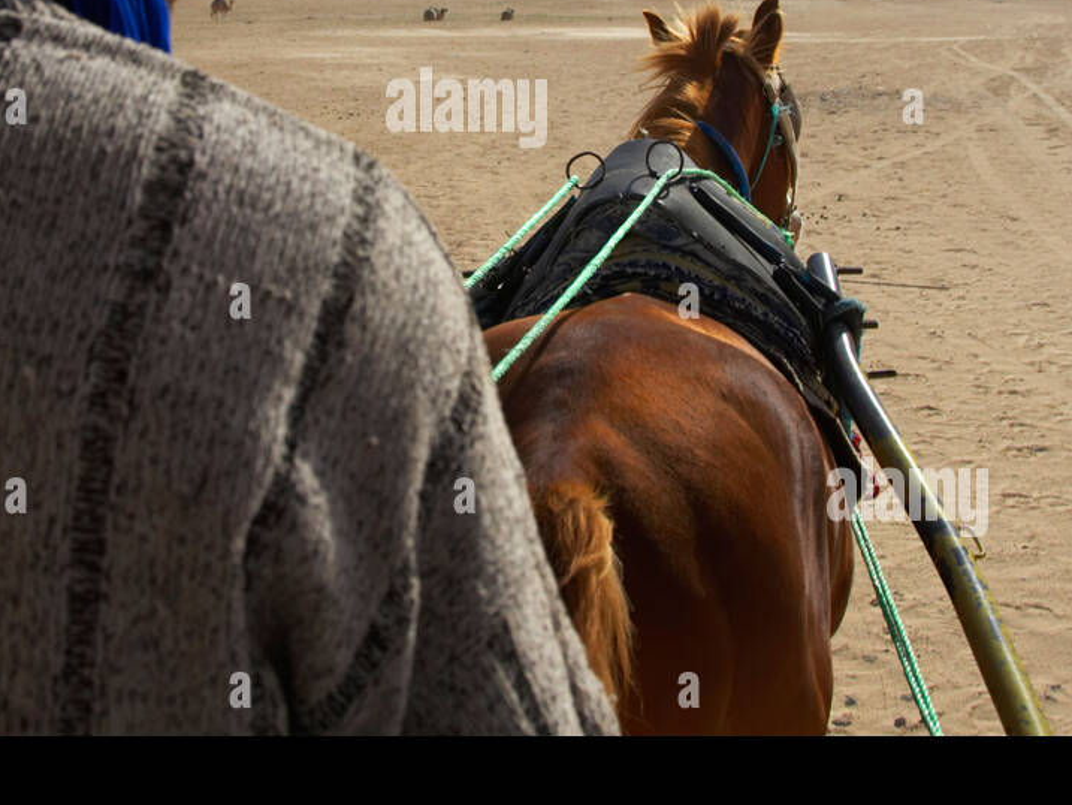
Quick check: width of the metal shaft? Answer in metres. Format: JSON
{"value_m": 0.05}

Range to the horse harness? Answer in metres. Format: JSON
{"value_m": 2.55}

So how far away from us is the metal shaft in this picture? Answer in metres. Format: JSON
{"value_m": 2.32}

If you stretched a string from the metal shaft at <935, 531> straight to the horse harness at <682, 267>, how long would it be? Answer in metres. Format: JSON
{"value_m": 0.58}

